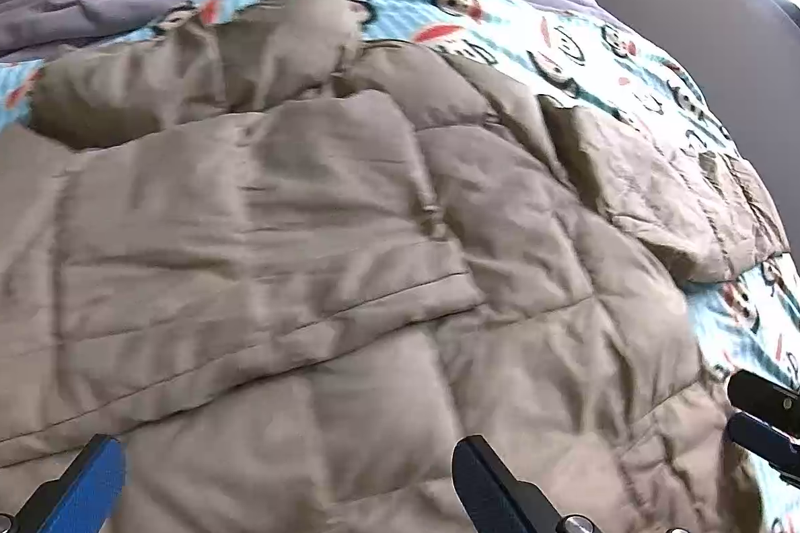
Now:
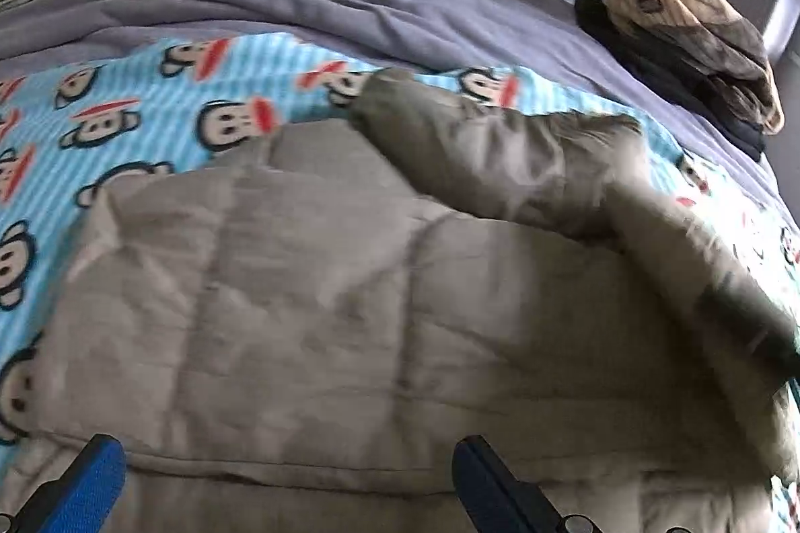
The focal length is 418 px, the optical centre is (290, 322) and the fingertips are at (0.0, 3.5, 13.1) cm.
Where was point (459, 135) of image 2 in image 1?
[94, 79]
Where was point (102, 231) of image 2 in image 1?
out of view
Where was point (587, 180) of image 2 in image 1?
[255, 48]
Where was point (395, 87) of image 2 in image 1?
[48, 69]
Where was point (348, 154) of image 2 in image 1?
[17, 149]
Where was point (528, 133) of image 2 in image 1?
[177, 38]
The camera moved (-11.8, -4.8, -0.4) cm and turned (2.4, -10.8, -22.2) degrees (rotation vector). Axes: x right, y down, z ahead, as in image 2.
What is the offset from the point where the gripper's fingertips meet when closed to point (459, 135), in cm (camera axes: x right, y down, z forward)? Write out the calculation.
Same point in image 1: (94, 79)
Lens distortion: too large to triangulate
Depth ≈ 22.0 cm
Right of the camera ≈ 10.2 cm
Down from the camera ≈ -11.3 cm
From the fingertips = (right, down, depth) - fingertips = (10.2, -11.3, 22.0) - (0.0, 3.5, 13.1) = (10.2, -14.8, 8.9) cm
Between the fingers? no
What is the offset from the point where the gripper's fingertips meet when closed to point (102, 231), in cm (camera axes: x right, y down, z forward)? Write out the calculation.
Same point in image 1: out of view, so can't triangulate
Depth ≈ 21.9 cm
Right of the camera ≈ -10.8 cm
Down from the camera ≈ -5.2 cm
From the fingertips = (right, down, depth) - fingertips = (-10.8, -5.2, 21.9) - (0.0, 3.5, 13.1) = (-10.8, -8.7, 8.8) cm
Between the fingers? no
